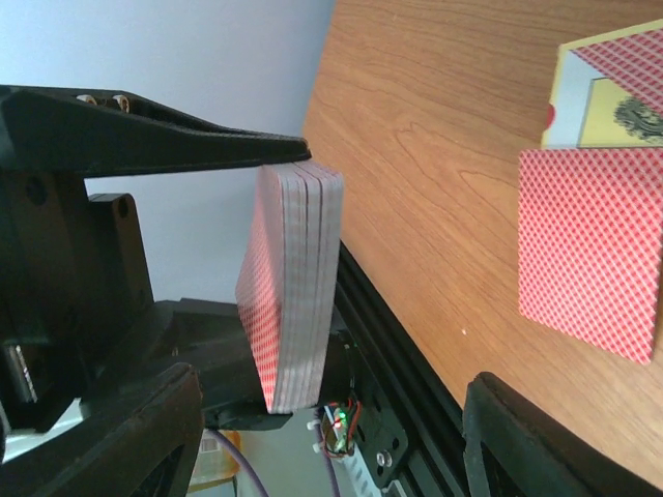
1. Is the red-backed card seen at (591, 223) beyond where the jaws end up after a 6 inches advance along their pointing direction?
No.
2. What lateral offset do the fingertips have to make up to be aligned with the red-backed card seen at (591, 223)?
0.11 metres to the right.
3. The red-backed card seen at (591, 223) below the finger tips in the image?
No.
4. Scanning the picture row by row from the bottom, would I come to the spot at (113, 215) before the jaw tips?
No.
